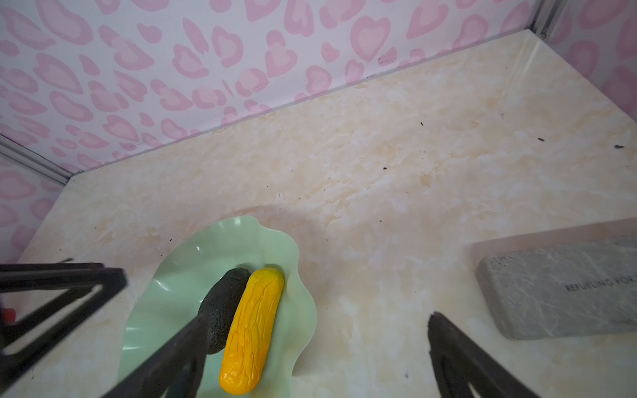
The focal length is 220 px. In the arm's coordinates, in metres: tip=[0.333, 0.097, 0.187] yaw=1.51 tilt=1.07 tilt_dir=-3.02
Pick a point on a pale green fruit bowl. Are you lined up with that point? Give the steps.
Pale green fruit bowl: at (179, 275)
Going straight down, the gripper lands at: (366, 342)
Offset right in the image ≈ -0.224 m
Offset up in the image ≈ 0.071 m
Image right, in the arm's axes = (cos(yaw), sin(yaw)) = (cos(1.51), sin(1.51)) = (0.061, 0.998)
Image up, in the arm's axes = (-sin(yaw), cos(yaw)) = (-0.998, 0.061)
Move = offset right × image right + offset up × image up = -0.224 × (0.061, 0.998) + 0.071 × (-0.998, 0.061) = (-0.085, -0.219) m
Target = tip + move = (0.333, 0.097) + (-0.085, -0.219) = (0.248, -0.122) m
Distance to move = √((-0.085)² + (-0.219)²) = 0.235 m
Lined up (within 0.02 m)? 0.235 ≥ 0.02, so no
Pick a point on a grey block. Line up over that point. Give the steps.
Grey block: at (565, 289)
Going straight down, the gripper lands at: (366, 342)
Offset right in the image ≈ 0.172 m
Offset up in the image ≈ 0.032 m
Image right, in the arm's axes = (cos(yaw), sin(yaw)) = (cos(1.51), sin(1.51)) = (0.061, 0.998)
Image up, in the arm's axes = (-sin(yaw), cos(yaw)) = (-0.998, 0.061)
Move = offset right × image right + offset up × image up = 0.172 × (0.061, 0.998) + 0.032 × (-0.998, 0.061) = (-0.021, 0.174) m
Target = tip + move = (0.333, 0.097) + (-0.021, 0.174) = (0.312, 0.271) m
Distance to move = √((-0.021)² + 0.174²) = 0.175 m
Lined up before the move (within 0.02 m)? 0.175 ≥ 0.02, so no
